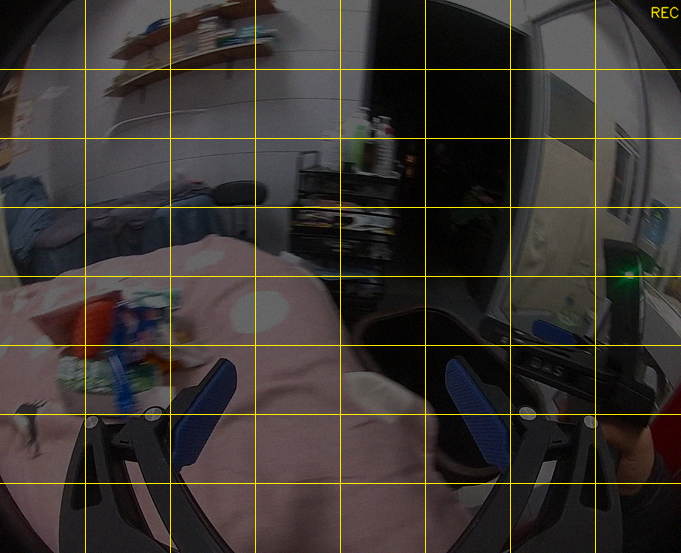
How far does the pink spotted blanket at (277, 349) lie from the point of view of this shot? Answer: 25.1 cm.
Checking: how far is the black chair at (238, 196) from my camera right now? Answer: 122.7 cm.
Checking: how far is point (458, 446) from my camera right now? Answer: 41.6 cm.
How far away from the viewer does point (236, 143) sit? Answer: 120.1 cm.
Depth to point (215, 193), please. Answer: 122.3 cm.
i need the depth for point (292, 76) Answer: 101.4 cm.
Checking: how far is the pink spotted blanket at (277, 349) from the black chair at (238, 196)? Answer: 120.3 cm.
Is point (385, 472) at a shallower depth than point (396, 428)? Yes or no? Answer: Yes.
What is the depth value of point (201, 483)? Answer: 11.4 cm.
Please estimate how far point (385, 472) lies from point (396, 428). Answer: 5.1 cm.
